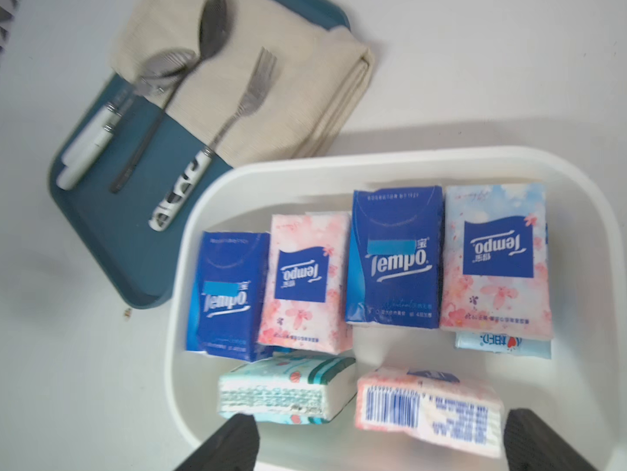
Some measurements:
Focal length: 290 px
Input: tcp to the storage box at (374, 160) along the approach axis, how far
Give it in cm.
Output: 10.4 centimetres more.
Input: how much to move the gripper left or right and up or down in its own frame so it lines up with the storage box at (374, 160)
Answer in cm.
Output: Move 0.5 centimetres right and 5.8 centimetres up.
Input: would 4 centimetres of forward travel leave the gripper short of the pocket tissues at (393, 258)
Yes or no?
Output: yes
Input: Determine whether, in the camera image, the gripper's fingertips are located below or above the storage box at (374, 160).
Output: In the camera image, the gripper's fingertips are below the storage box at (374, 160).
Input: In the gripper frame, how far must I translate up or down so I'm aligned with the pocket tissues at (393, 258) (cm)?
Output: Shift 1.4 centimetres up to line up.
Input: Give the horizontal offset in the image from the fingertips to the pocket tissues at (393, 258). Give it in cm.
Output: 1.5 centimetres right or so.
